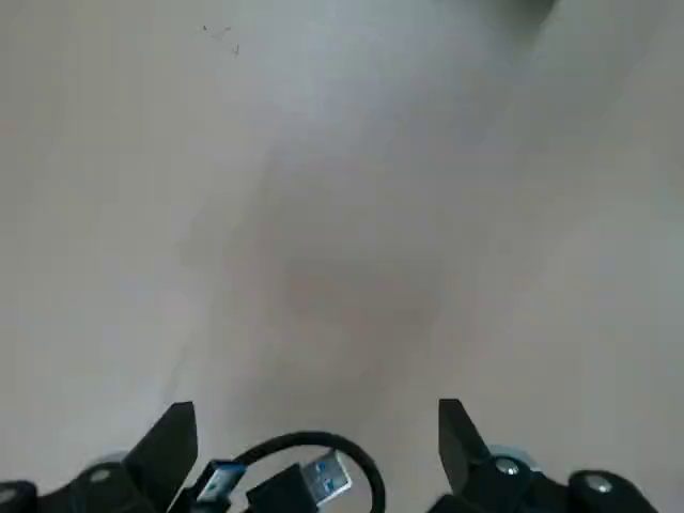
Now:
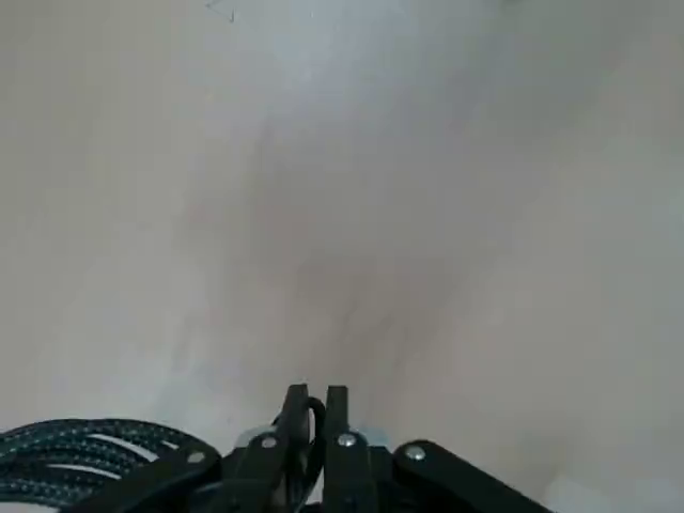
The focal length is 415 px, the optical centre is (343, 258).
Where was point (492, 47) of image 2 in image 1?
[497, 93]
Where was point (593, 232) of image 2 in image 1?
[589, 280]
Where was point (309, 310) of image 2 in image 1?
[301, 345]
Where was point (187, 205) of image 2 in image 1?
[182, 235]
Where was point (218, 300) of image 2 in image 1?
[209, 332]
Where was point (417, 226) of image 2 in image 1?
[414, 266]
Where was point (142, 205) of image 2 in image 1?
[136, 233]
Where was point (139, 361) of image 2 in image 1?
[125, 390]
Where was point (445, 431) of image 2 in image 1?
[432, 471]
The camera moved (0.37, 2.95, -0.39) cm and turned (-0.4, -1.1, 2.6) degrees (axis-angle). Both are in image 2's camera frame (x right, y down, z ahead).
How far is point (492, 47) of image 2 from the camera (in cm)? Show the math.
In image 1: (497, 93)
Lens distortion: small
Without the rotation = (497, 93) rotated by (0.4, 1.1, -2.6) degrees = (499, 81)
Shift in y = 81 - 47 = 34 px
Pixels from centre = 81 - 258 = -177 px
Depth = (focal length · move down - pixels from centre · move ahead) / shift = (415 · 2.95 - (-177) · (-0.39)) / 34 = (1224.25 - 69.03) / 34 = 1155.22 / 34 = 34.0 cm
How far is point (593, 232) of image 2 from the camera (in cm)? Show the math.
In image 1: (589, 280)
Lens distortion: small
Without the rotation = (589, 280) rotated by (0.4, 1.1, -2.6) degrees = (601, 266)
Shift in y = 266 - 232 = 34 px
Pixels from centre = 266 - 258 = 8 px
Depth = (focal length · move down - pixels from centre · move ahead) / shift = (415 · 2.95 - 8 · (-0.39)) / 34 = (1224.25 - (-3.12)) / 34 = 1227.37 / 34 = 36.1 cm
